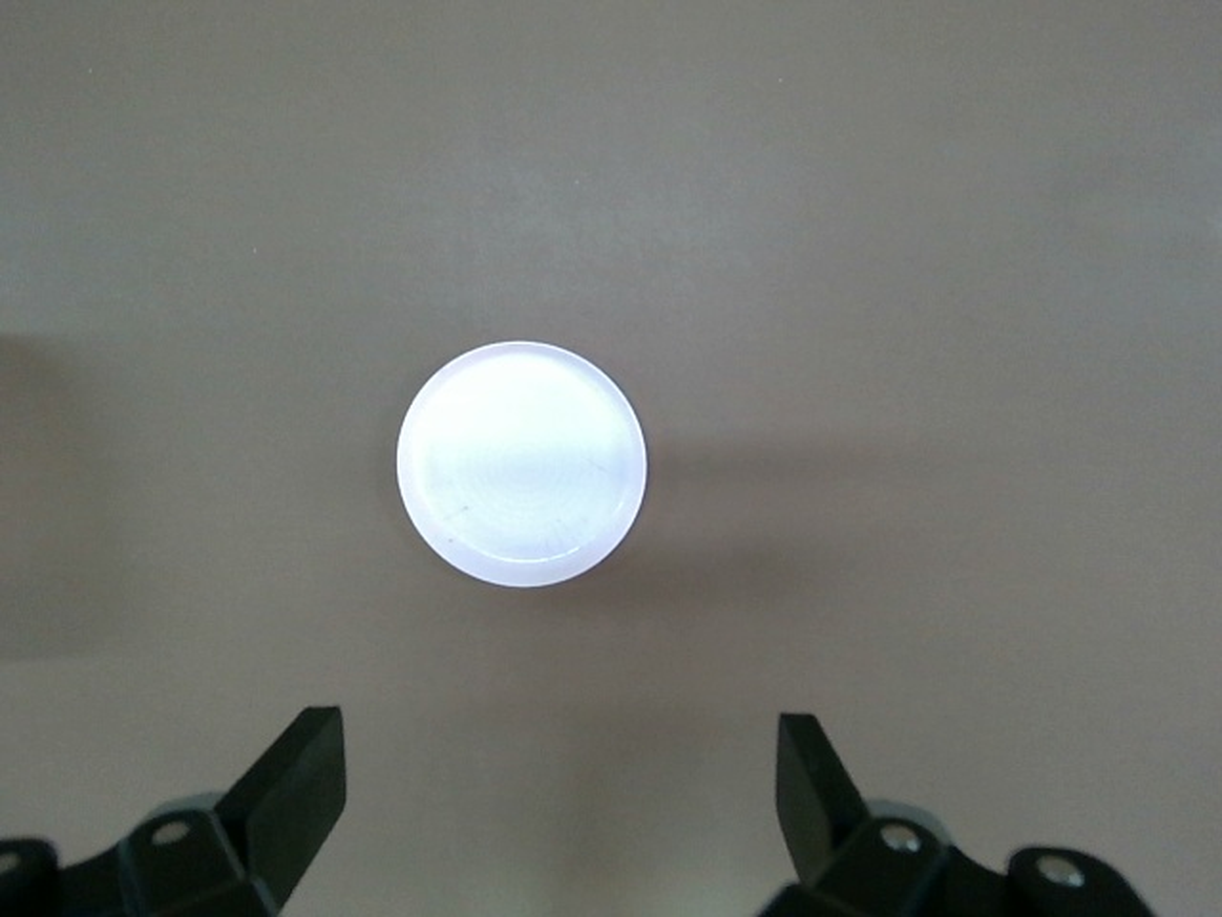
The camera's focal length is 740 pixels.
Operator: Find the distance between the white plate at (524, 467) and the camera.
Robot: 56.4 cm
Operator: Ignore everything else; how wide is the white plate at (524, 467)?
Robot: 18.7 cm
